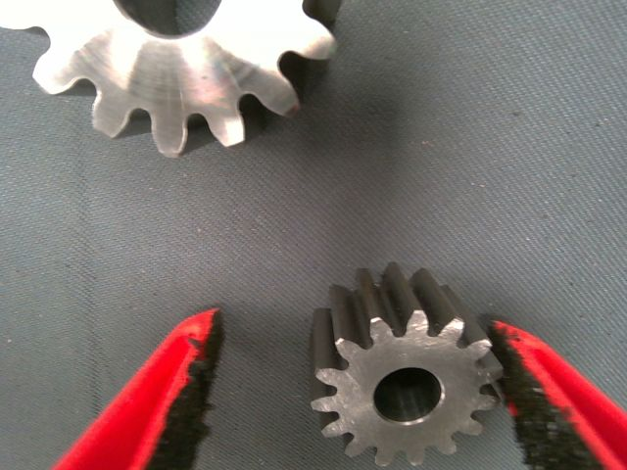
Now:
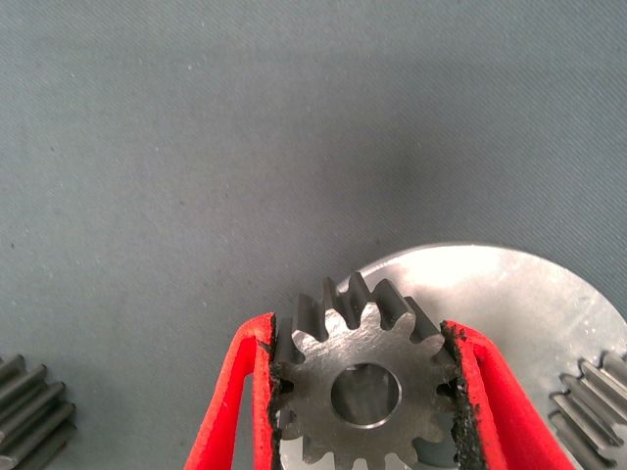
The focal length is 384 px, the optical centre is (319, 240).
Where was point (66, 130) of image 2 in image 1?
out of view
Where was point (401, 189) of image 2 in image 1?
out of view
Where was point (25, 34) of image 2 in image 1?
out of view
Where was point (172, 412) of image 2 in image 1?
[534, 50]
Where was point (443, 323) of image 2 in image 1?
on the gripper
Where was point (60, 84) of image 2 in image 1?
out of view
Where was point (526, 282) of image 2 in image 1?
out of view
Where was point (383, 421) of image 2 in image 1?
moved
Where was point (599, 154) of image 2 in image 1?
out of view
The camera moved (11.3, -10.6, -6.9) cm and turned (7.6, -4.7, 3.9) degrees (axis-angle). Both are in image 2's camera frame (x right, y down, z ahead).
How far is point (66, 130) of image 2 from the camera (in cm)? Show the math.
Match in image 1: out of view, so can't triangulate
Depth ≈ 13.6 cm
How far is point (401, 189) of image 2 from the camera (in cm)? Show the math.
Match in image 1: out of view, so can't triangulate
Depth ≈ 13.8 cm
